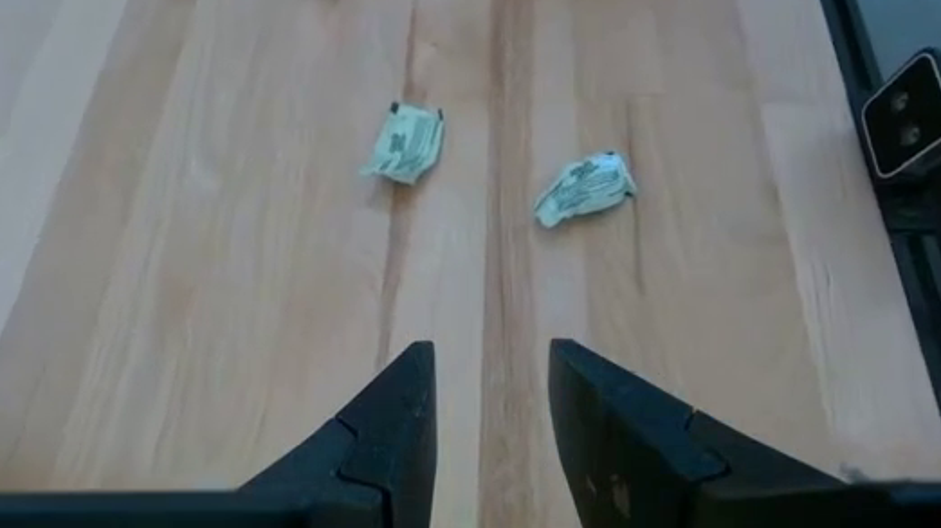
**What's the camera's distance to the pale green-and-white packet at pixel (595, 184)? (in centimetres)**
28.0 centimetres

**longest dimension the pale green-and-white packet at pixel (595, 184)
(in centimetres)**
5.0 centimetres

